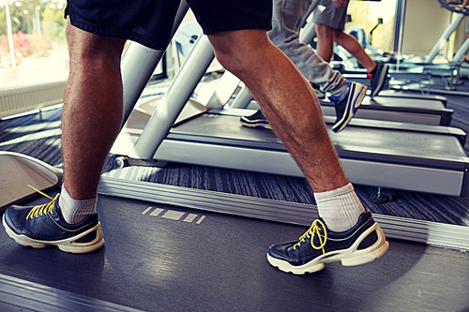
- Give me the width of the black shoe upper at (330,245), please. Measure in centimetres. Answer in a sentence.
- For the black shoe upper at (330,245), the width is 8.1 centimetres.
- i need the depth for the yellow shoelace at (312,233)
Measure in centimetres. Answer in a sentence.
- The depth of the yellow shoelace at (312,233) is 132.0 centimetres.
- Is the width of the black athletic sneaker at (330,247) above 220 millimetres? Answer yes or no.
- no
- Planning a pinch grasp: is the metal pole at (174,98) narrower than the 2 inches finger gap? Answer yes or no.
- no
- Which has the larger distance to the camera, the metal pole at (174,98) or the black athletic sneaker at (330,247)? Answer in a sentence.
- As for the metal pole at (174,98) and the black athletic sneaker at (330,247), the farther away is the metal pole.
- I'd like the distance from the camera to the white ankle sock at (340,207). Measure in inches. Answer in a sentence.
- The range from the camera to the white ankle sock at (340,207) is 49.5 inches.
